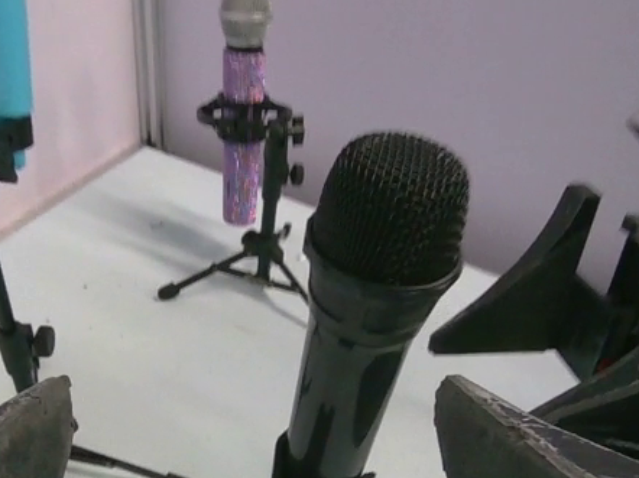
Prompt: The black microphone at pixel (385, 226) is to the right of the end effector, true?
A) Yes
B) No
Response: A

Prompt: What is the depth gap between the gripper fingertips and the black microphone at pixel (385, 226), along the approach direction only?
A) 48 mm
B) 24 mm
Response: A

